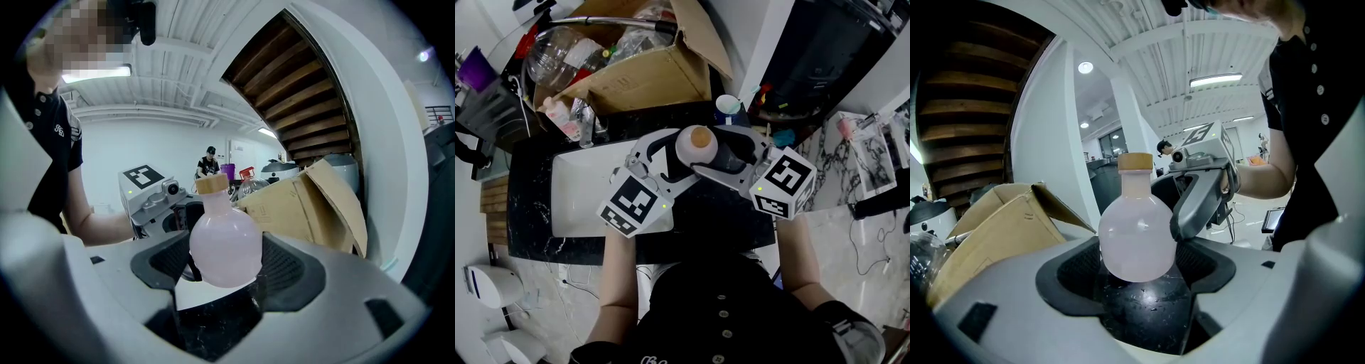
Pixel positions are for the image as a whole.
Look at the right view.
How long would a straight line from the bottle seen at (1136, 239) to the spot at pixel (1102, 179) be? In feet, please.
3 feet
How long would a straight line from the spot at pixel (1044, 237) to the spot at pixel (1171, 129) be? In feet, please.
17 feet
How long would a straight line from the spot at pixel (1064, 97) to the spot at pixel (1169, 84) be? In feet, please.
8 feet
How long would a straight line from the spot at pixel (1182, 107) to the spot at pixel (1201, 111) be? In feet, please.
4 feet
